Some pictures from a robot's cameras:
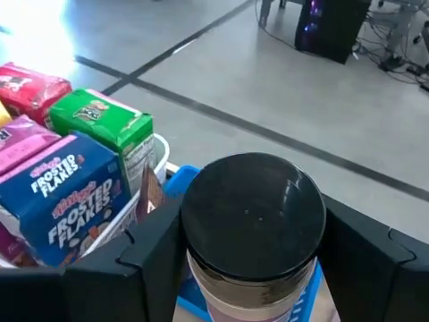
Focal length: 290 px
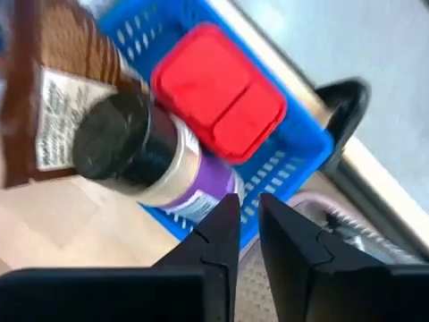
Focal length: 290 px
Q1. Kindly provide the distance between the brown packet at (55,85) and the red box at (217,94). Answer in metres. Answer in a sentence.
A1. The distance separating the brown packet at (55,85) and the red box at (217,94) is roughly 0.072 m.

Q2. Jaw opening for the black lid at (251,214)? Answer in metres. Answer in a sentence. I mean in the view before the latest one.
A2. The width of the black lid at (251,214) is 0.042 m.

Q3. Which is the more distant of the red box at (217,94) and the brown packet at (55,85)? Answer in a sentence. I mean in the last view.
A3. Between the red box at (217,94) and the brown packet at (55,85), the one lying at greater depth is the red box.

